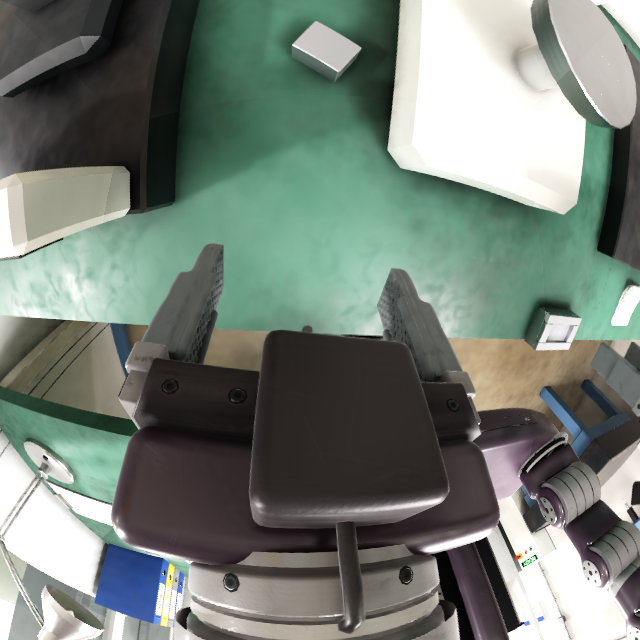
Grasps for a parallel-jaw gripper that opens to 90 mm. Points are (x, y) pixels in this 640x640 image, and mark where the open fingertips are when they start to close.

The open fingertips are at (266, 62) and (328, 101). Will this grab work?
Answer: No

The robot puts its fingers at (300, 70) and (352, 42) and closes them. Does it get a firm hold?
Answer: Yes

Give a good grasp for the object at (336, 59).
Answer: [[302, 82], [344, 29]]

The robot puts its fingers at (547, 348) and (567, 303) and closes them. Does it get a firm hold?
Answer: Yes

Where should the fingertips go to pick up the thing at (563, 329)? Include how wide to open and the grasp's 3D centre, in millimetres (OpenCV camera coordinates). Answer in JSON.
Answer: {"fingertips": [[532, 350], [552, 299]], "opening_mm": 89, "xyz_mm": [345, 9, 351]}

